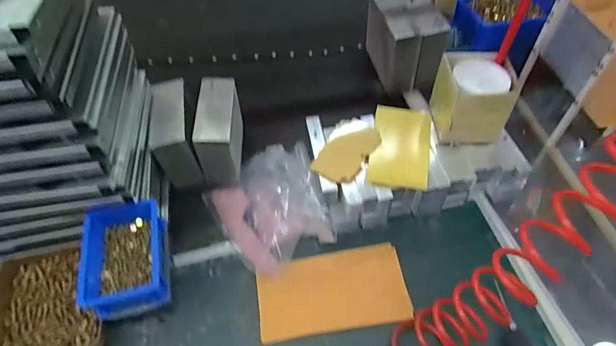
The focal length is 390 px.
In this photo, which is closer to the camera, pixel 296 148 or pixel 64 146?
pixel 64 146

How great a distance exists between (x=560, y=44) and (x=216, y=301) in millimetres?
771

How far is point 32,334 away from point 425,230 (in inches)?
23.82

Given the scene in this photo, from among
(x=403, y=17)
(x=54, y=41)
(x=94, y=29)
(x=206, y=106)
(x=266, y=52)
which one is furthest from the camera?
(x=266, y=52)

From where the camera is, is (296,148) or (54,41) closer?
(54,41)

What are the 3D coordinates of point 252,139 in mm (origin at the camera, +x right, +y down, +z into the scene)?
(-110, -67, 796)

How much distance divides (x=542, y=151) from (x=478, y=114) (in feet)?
0.950

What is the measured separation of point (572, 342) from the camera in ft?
1.744

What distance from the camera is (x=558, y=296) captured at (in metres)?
0.611

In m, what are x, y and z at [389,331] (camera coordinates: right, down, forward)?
(0.117, 0.225, 0.540)

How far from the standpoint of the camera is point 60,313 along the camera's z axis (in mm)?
584

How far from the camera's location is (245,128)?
81.7 cm

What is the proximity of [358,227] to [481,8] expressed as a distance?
0.603m

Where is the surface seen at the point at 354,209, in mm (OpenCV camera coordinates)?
(77, 60, 630)

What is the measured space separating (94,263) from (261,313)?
0.785 ft

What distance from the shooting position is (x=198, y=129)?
2.186 feet

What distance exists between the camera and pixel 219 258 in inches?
25.33

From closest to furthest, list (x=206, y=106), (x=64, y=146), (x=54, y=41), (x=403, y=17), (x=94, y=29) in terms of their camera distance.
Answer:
(x=54, y=41)
(x=64, y=146)
(x=94, y=29)
(x=206, y=106)
(x=403, y=17)

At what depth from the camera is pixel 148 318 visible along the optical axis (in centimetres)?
58.1

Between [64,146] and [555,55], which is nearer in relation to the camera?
[64,146]

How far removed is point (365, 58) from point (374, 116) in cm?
32.3

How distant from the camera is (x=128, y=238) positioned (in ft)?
1.972

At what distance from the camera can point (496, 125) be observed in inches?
25.02
